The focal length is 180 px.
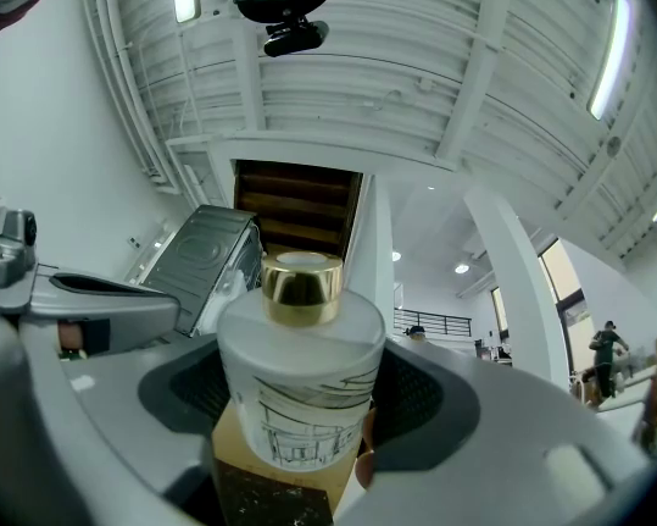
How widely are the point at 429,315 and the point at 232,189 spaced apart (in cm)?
656.7

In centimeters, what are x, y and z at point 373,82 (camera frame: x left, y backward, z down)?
(-38.0, -100.9, -132.2)

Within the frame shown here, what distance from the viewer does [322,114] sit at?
126.5 cm

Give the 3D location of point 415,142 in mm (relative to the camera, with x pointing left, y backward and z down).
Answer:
(-780, -1361, -1024)

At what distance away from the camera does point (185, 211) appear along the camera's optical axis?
2.335 metres

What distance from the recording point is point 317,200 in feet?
5.948

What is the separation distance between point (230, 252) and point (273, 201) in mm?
996

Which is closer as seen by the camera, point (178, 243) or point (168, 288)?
point (168, 288)

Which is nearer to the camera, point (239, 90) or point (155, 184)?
point (239, 90)

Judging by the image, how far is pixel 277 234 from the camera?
6.301 ft

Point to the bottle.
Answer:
(299, 360)

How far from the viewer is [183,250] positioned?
0.908 metres

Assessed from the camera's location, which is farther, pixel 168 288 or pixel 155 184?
pixel 155 184

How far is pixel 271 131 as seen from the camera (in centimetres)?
123.9

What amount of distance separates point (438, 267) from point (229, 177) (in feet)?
19.513

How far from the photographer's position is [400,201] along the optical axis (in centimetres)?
386.9

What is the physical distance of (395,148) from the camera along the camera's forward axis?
1.256 meters

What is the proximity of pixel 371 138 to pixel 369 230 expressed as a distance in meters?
0.837
